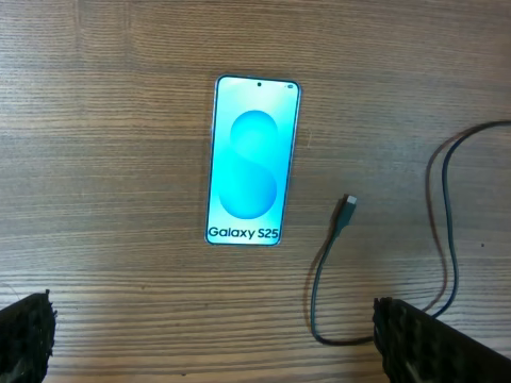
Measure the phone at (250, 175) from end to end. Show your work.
True size ≈ 14.2 cm
Edge pixels: (245, 243), (259, 79)
Apparent size = √((259 - 245)² + (243 - 79)²) = 165 px
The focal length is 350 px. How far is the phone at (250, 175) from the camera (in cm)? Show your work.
Depth = focal length × true size / apparent size = 350 × 14.2 / 165 = 30.1 cm
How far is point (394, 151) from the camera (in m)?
0.320
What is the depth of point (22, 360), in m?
0.083
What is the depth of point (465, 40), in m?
0.301
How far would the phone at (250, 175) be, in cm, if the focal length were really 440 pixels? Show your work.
Depth = focal length × true size / apparent size = 440 × 14.2 / 165 = 37.9 cm
